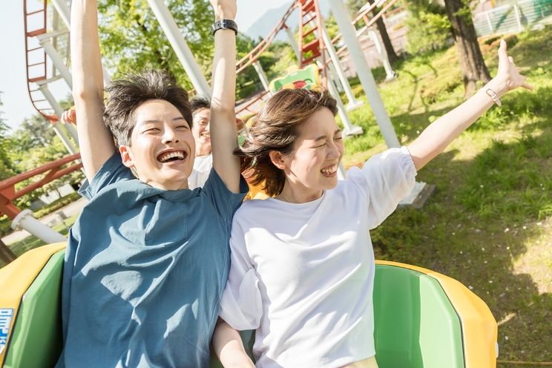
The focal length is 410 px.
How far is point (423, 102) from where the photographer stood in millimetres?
6066

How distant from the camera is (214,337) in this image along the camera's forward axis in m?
1.38

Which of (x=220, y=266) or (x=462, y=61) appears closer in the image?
(x=220, y=266)

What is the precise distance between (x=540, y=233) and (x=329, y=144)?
2013mm

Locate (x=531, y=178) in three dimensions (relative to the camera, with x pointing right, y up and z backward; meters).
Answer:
(1.92, 0.04, -3.11)

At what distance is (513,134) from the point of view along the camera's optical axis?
3.88 meters

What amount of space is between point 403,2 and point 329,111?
902 centimetres

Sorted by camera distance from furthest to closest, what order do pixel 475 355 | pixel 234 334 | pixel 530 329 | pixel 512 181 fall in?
pixel 512 181
pixel 530 329
pixel 234 334
pixel 475 355

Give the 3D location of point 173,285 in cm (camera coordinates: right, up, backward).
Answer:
(-33, -33, -133)

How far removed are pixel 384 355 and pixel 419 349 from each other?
7.2 inches

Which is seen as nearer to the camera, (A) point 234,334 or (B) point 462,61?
(A) point 234,334

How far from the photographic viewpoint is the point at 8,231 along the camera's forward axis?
14.7 meters

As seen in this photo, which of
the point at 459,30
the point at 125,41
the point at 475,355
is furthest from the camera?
the point at 125,41

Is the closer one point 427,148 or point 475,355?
point 475,355

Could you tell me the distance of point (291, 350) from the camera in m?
1.31

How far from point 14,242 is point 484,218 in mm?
12928

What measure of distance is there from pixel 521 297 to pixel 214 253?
1.81 metres

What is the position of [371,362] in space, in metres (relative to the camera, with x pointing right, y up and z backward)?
(0.30, -0.57, -1.32)

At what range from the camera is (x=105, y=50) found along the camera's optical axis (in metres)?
10.2

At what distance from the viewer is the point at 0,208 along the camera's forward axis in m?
3.80

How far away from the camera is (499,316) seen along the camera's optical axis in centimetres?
221

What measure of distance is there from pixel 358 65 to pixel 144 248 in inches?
108

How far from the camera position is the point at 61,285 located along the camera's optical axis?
142 centimetres
